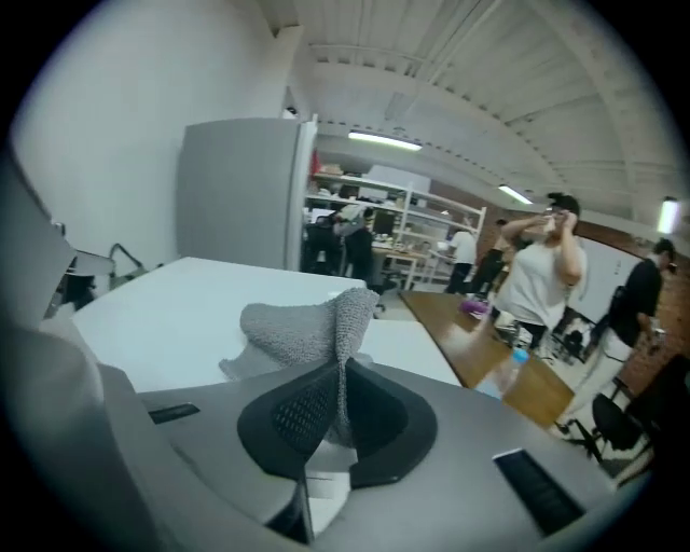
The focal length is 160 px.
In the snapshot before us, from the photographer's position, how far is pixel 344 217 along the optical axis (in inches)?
59.13

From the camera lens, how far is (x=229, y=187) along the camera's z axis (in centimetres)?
55.2

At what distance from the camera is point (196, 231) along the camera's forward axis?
57.4cm

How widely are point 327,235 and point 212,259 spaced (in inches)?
72.06

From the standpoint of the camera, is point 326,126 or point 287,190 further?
point 326,126

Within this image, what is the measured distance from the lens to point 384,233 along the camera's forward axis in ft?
10.356

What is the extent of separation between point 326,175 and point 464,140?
2888mm

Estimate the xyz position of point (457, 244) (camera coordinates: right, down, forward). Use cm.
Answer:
(221.4, -58.9, 282.3)

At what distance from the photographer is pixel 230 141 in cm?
48.1

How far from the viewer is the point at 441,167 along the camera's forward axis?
3322mm

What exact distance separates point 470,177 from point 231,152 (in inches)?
205.15

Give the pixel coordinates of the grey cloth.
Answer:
(306, 325)

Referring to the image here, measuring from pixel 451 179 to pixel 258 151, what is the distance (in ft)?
15.199

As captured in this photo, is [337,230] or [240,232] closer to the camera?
[240,232]

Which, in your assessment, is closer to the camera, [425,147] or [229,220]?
[229,220]

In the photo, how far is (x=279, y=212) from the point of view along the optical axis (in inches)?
25.34

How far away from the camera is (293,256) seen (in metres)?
0.718

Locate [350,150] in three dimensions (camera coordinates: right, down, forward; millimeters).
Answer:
(123, -2834, 3207)
